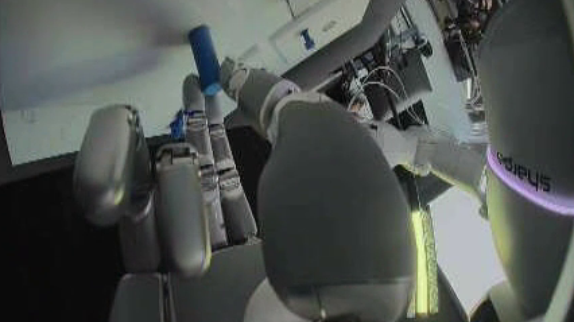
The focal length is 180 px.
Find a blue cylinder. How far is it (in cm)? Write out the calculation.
Position in the image: (204, 50)
Endpoints: (198, 27), (214, 93)
Size in pixels = sqrt((214 - 198)^2 + (93 - 27)^2) = 68 px
True size: about 4.1 cm
Distance from the camera = focal length * true size / size in pixels = 180 * 4.1 / 68 = 10.9 cm
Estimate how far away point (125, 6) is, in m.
0.076
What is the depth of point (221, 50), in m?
0.176
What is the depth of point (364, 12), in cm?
26.6
